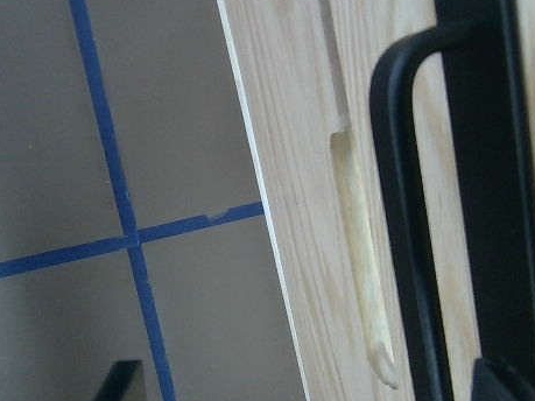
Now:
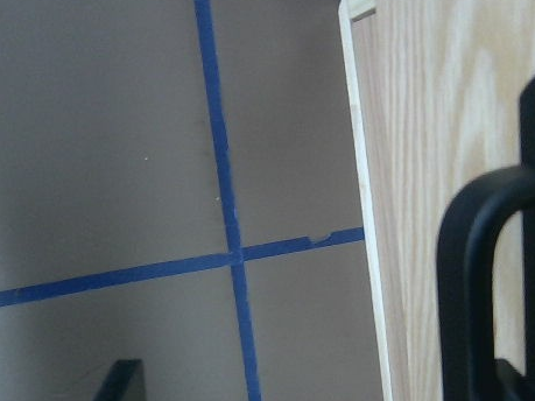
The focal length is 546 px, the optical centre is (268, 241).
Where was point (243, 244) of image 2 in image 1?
[138, 226]
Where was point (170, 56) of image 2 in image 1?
[46, 44]
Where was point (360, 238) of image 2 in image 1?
[259, 213]
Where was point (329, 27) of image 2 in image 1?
[206, 9]
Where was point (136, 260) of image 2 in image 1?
[29, 247]
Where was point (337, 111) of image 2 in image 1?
[222, 90]
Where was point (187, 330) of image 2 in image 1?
[88, 315]
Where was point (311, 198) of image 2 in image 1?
[204, 177]
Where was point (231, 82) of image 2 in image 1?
[110, 66]
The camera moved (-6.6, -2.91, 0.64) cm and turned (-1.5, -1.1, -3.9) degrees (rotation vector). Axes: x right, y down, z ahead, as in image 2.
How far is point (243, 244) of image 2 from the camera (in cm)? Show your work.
Same point in image 1: (138, 226)
Lens distortion: small
With the camera's turn undone = (138, 226) rotated by (1.5, 1.1, 3.9) degrees = (151, 203)
Shift in x = 151 - 243 = -92 px
Pixels from centre = 151 - 268 = -117 px
Depth = (focal length * move right - pixels from centre * move ahead) / shift = (546 * (-6.6) - (-117) * 0.64) / (-92) = (-3603.6 - (-74.88)) / (-92) = -3528.72 / (-92) = 38.4 cm
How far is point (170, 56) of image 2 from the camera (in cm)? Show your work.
Same point in image 1: (46, 44)
Lens distortion: small
With the camera's turn undone = (46, 44) rotated by (1.5, 1.1, 3.9) degrees = (70, 15)
Shift in x = 70 - 170 = -100 px
Pixels from centre = 70 - 268 = -198 px
Depth = (focal length * move right - pixels from centre * move ahead) / shift = (546 * (-6.6) - (-198) * 0.64) / (-100) = (-3603.6 - (-126.72)) / (-100) = -3476.88 / (-100) = 34.8 cm
